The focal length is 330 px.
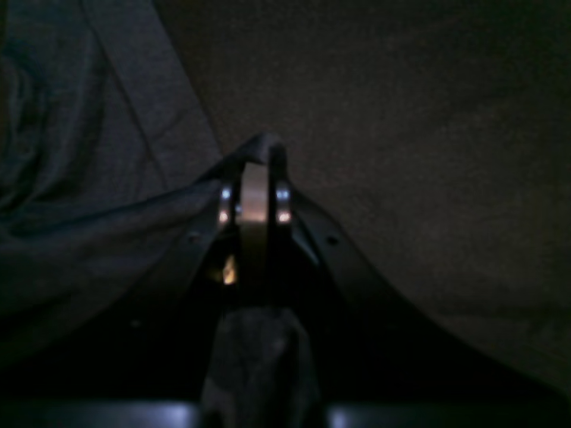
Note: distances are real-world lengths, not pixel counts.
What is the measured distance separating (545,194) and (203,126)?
195mm

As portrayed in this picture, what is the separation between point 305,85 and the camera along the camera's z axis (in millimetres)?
190

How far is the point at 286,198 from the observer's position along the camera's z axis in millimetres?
99

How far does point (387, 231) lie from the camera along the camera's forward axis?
0.187 metres

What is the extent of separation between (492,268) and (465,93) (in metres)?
0.099

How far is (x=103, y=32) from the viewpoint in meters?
0.191

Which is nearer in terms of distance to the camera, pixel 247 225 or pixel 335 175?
pixel 247 225

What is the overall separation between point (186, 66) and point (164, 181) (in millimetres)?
70

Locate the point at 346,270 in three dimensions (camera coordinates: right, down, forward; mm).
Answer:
(13, 13, 73)

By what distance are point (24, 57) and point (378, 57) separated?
0.215m

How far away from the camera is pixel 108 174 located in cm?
18.5

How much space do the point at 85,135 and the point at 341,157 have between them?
15.2cm

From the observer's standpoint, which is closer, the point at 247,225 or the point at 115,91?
the point at 247,225

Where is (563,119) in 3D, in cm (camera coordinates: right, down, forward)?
(15.4, -5.2, 19.1)

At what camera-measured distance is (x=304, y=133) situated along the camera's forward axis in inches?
7.40

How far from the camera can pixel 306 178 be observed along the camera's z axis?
0.613 ft

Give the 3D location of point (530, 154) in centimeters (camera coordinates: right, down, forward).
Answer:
(13.5, -3.3, 19.0)

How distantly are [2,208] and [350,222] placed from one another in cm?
20.4

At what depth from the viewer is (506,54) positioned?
0.192m

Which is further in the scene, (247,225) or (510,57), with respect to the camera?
(510,57)

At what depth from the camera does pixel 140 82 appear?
18.9cm
